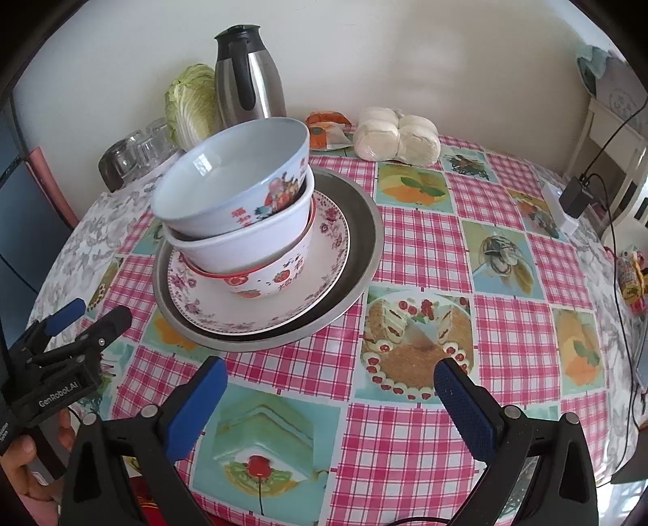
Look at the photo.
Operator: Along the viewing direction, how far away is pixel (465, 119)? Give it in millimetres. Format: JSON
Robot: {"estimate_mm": 432}
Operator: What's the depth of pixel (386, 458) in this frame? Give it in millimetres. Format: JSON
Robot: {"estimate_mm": 166}
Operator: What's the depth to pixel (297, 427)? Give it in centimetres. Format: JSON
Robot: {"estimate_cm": 18.4}
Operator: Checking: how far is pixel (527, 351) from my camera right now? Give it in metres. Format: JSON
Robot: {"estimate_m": 0.201}
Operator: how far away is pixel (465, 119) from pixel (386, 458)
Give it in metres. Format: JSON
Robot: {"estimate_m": 0.667}
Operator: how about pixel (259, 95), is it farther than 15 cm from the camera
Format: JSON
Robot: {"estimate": true}
